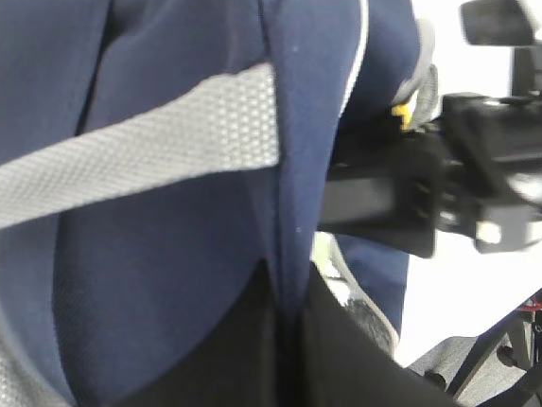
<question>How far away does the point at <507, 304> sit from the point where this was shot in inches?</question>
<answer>20.4 inches.</answer>
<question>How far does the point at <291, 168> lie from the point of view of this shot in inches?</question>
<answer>3.9 inches.</answer>
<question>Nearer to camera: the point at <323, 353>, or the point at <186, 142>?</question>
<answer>The point at <323, 353>.</answer>
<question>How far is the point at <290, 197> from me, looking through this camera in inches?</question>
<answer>3.9 inches.</answer>
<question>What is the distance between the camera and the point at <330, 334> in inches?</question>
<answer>3.3 inches.</answer>
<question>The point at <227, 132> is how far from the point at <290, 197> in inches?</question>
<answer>0.8 inches.</answer>
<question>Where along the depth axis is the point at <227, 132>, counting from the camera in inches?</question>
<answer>3.9 inches.</answer>
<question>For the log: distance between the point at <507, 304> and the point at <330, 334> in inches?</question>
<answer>20.0 inches.</answer>
